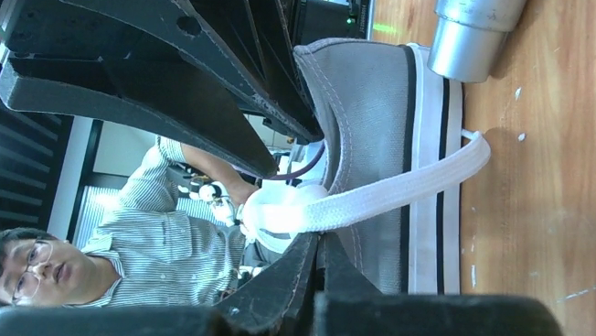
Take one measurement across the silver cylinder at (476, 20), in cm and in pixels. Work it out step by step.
Physical span ≈ 2.8 cm
Endpoints: (436, 12), (513, 29)
Apparent span = sqrt((513 - 436)^2 + (29 - 12)^2) = 79 px
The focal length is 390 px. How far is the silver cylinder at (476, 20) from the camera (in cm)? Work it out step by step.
Depth = focal length * physical span / apparent span = 390 * 2.8 / 79 = 13.8 cm
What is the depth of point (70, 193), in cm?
380.1
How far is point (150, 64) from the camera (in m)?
0.185
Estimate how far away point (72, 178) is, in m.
3.811
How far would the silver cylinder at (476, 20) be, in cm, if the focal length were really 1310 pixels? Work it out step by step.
Depth = focal length * physical span / apparent span = 1310 * 2.8 / 79 = 46.4 cm
